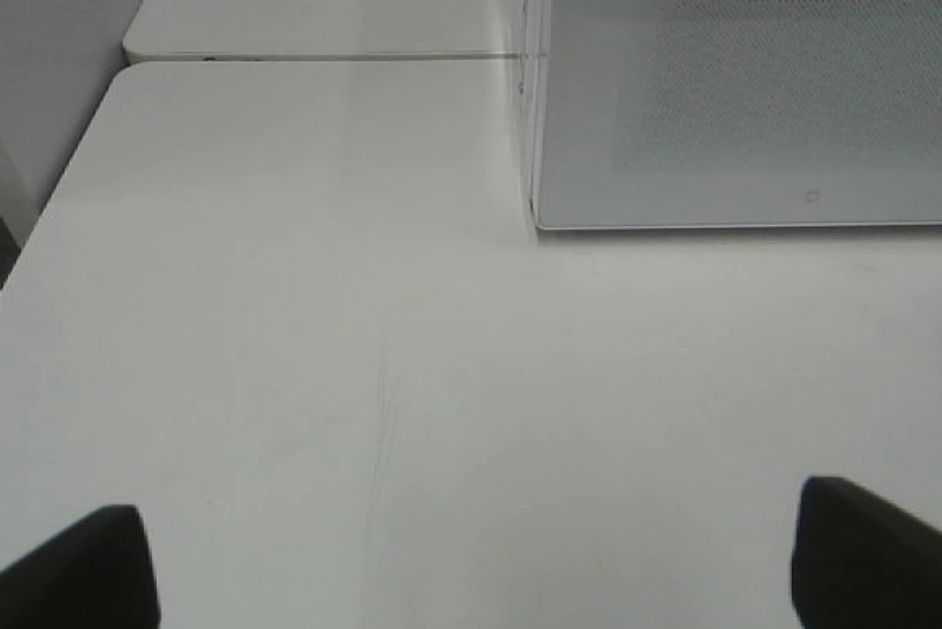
tool tip to the microwave @ (x=672, y=113) (inches) = 16
